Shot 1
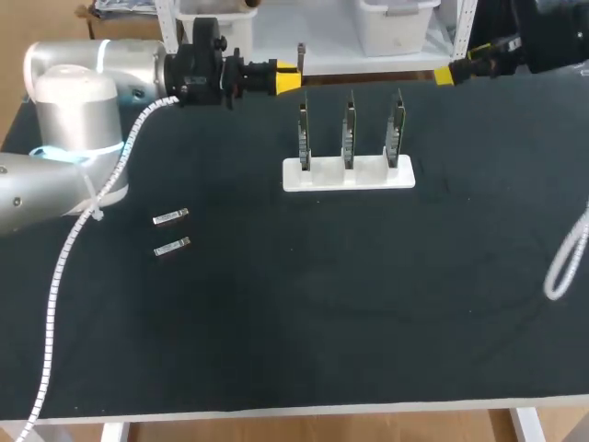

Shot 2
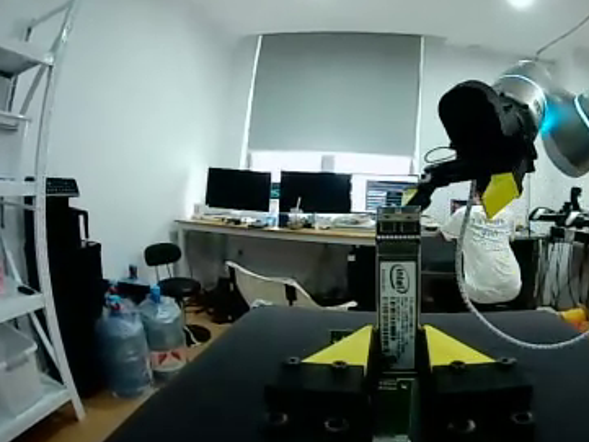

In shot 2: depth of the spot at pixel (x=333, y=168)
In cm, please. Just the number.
311
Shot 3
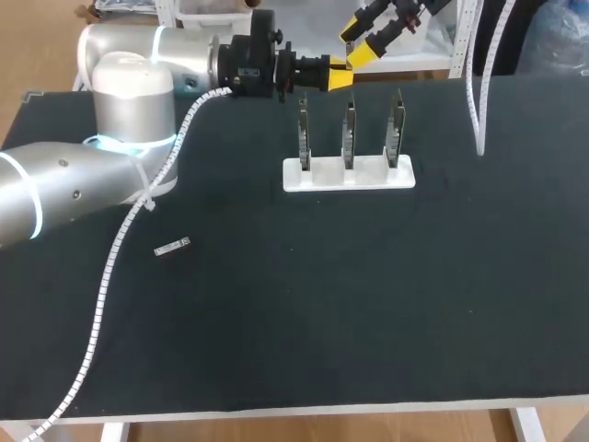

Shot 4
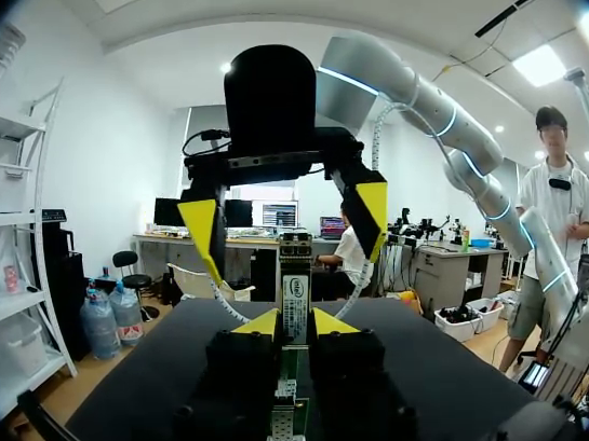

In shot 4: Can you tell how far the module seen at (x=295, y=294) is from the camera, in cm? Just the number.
10
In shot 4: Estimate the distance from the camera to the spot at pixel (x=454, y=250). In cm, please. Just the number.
172
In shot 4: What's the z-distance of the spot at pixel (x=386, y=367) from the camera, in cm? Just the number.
32
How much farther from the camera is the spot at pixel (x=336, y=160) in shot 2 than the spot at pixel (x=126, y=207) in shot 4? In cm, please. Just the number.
101
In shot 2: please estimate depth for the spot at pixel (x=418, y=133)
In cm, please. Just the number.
285
